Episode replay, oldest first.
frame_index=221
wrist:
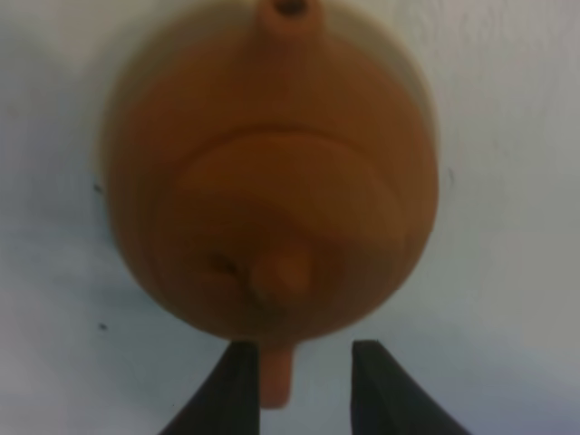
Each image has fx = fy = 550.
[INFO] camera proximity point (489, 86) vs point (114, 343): point (489, 86)
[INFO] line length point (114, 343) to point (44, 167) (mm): 85
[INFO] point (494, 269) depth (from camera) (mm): 239
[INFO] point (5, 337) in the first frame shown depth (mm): 234
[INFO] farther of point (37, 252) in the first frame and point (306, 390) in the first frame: point (306, 390) in the first frame
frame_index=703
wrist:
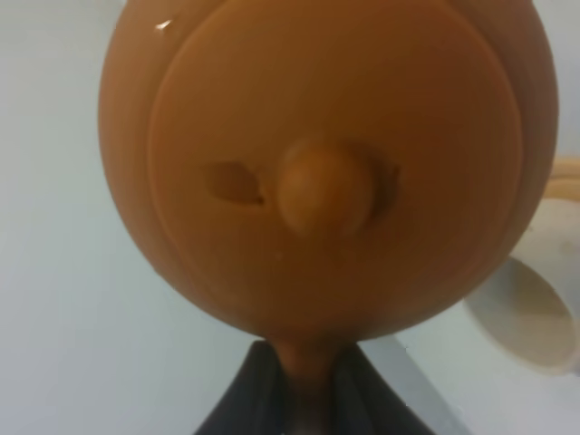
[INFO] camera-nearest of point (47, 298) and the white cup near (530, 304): white cup near (530, 304)
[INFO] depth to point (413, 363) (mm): 344
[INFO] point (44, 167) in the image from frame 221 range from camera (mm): 199
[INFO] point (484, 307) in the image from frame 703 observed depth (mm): 205
